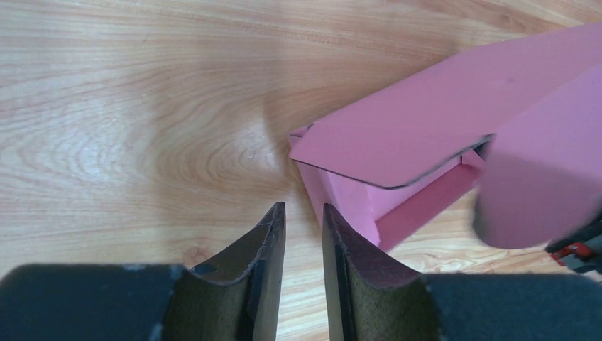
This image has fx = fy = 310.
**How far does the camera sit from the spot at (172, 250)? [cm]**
15.1 cm

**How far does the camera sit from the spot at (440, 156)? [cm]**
9.1 cm

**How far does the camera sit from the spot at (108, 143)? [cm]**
13.0 cm

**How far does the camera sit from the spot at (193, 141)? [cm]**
14.5 cm

